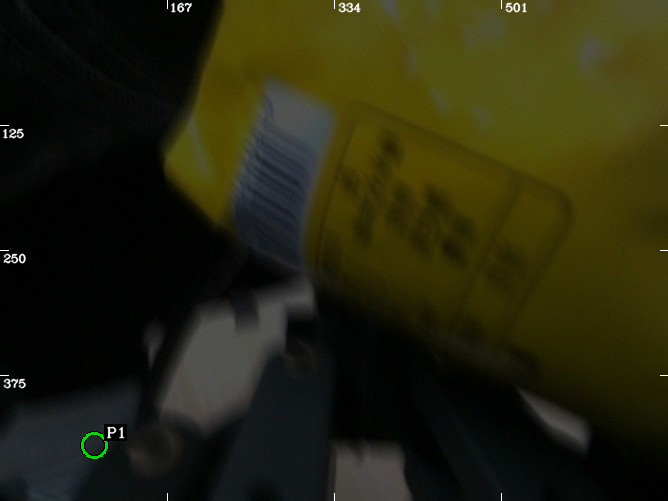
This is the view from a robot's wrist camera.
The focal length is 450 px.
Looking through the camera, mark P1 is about 112.6 centimeters away.
